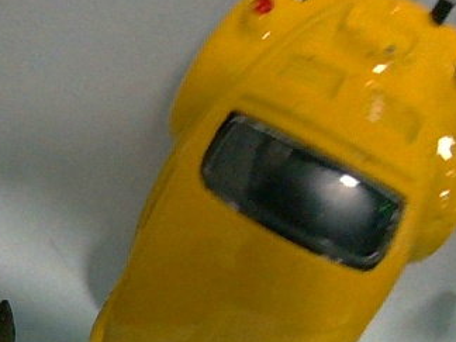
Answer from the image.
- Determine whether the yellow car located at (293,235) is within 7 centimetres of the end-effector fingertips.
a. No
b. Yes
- b. Yes
